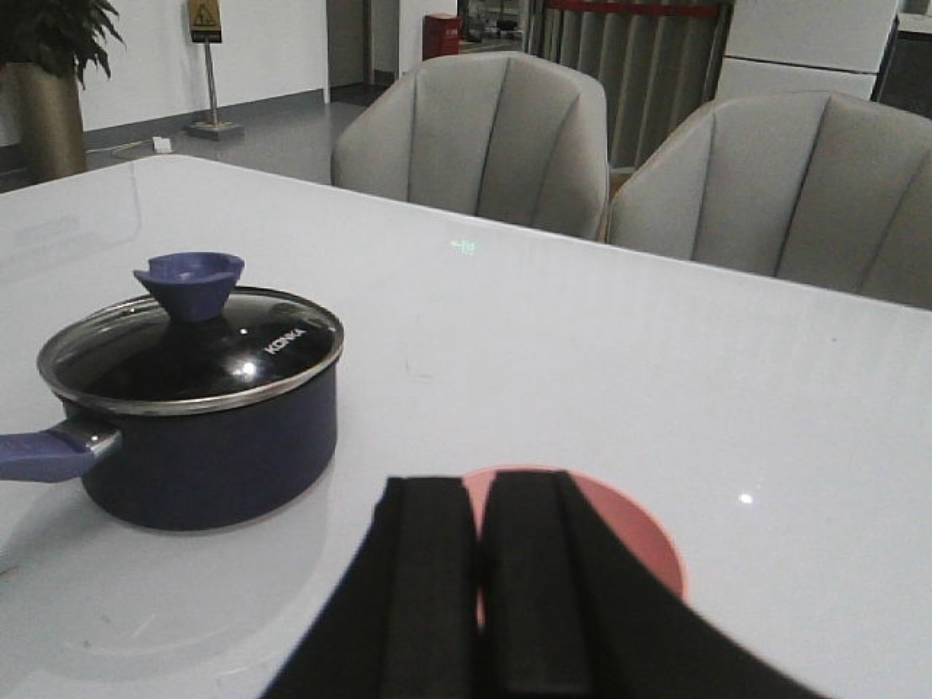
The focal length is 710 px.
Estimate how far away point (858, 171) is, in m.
1.012
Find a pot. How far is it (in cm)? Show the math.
Location: (195, 386)
Opposite edges: (46, 343), (334, 441)
Apparent size = √((334 - 46)² + (441 - 343)²) = 304 px
True size ≈ 17.8 cm
Distance from the camera = focal length · true size / apparent size = 710 · 17.8 / 304 = 41.6 cm
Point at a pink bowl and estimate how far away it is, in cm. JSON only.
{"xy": [626, 517], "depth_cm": 38.7}
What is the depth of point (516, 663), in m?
0.075
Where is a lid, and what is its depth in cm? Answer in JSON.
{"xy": [131, 360], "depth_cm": 39.7}
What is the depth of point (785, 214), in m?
1.078
